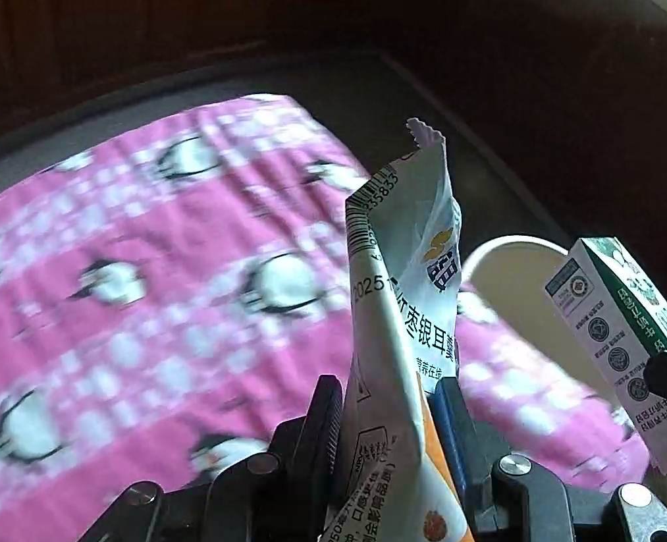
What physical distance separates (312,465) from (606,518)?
0.063 meters

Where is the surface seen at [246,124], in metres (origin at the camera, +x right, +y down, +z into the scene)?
(-0.078, -0.127, 0.333)

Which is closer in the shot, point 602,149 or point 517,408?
point 517,408

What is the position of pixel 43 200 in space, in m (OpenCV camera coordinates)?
(-0.233, -0.059, 0.261)

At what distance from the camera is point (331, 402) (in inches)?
4.06

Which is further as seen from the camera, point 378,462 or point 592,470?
point 592,470

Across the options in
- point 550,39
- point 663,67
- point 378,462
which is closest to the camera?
point 378,462

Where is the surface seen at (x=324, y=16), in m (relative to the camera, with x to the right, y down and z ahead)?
(-0.057, -0.872, 1.203)

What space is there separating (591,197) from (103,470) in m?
1.180

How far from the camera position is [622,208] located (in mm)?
873

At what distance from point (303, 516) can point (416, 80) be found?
1.518 meters

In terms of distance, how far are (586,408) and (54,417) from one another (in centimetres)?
32.7

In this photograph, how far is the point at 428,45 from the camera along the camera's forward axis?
4.020 ft

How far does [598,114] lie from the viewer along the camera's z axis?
833mm

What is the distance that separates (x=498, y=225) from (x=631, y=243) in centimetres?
39.1

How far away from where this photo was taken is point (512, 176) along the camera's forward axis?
116.8 cm

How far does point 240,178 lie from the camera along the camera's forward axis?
0.300 metres

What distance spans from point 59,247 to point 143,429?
146 millimetres

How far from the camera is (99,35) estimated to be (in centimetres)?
83.5

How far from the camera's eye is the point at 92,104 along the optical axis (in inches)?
39.24

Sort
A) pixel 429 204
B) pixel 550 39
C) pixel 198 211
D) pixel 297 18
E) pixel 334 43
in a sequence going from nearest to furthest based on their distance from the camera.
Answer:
pixel 429 204, pixel 198 211, pixel 550 39, pixel 297 18, pixel 334 43

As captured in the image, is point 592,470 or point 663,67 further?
point 663,67

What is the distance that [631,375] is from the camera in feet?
0.480
